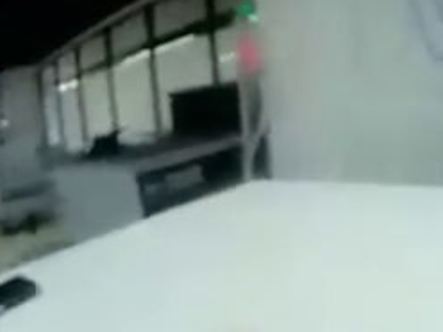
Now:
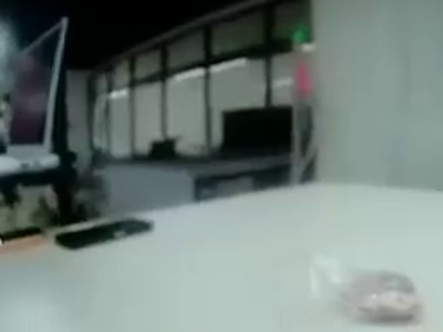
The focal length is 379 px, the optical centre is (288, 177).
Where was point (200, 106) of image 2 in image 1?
[148, 90]
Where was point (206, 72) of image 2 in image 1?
[151, 54]
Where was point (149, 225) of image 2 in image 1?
[35, 286]
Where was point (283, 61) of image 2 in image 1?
[227, 35]
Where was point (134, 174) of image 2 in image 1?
[81, 174]
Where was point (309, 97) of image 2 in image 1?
[256, 72]
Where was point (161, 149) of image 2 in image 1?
[103, 144]
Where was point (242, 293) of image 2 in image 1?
out of view
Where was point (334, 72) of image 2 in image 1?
[280, 43]
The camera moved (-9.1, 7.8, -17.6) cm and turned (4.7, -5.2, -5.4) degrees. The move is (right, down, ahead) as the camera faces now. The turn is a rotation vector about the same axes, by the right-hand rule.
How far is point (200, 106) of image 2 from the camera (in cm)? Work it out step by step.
Match in image 1: (148, 90)
Lens distortion: too large to triangulate
Depth by eye: about 446.3 cm
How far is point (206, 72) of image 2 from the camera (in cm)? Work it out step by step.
Match in image 1: (151, 54)
Lens distortion: too large to triangulate
Depth by eye: about 438.6 cm
